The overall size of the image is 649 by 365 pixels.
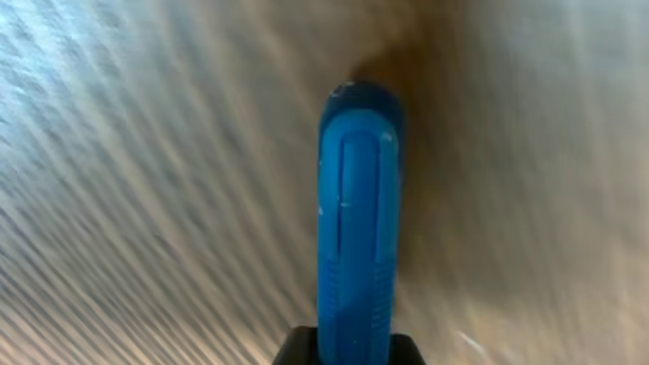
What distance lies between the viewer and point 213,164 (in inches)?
3.25

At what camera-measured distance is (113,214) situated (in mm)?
89

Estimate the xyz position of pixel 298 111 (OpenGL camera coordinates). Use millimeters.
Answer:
(-3, 10, -76)

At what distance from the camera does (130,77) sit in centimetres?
7.5

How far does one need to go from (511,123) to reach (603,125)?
1.3 centimetres

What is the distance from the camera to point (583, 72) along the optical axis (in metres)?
0.071

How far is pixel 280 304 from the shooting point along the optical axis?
10.0cm

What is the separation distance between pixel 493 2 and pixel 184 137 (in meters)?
0.046

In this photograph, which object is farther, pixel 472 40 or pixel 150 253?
pixel 150 253

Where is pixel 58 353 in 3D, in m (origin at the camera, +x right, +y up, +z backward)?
(-0.052, -0.033, -0.110)

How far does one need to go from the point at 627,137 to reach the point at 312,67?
46 millimetres

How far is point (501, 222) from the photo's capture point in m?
0.087

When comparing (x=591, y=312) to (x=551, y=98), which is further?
(x=591, y=312)

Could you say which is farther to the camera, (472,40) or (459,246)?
(459,246)

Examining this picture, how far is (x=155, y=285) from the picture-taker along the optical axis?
0.098m

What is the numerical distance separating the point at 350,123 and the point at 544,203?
0.132 feet

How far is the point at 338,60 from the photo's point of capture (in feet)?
0.235

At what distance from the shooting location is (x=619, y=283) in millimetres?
94

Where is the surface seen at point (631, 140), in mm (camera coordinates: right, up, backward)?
(44, 6, -77)

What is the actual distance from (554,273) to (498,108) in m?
0.035

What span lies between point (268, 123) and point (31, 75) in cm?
3.2
